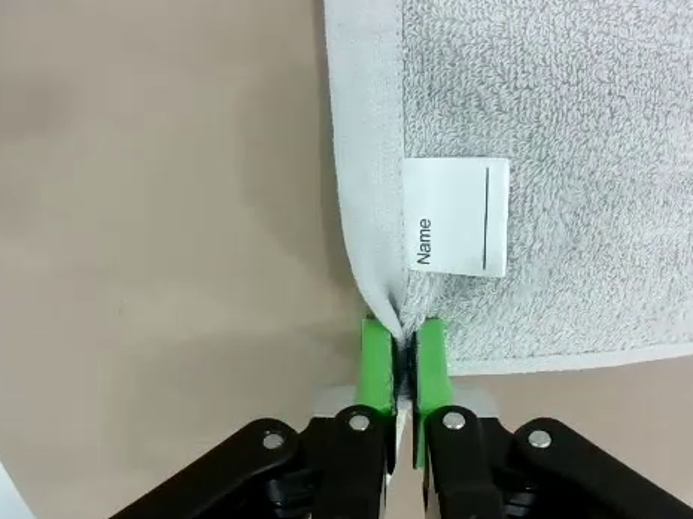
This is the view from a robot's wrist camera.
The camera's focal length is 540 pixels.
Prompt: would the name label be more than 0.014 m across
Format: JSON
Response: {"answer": true}

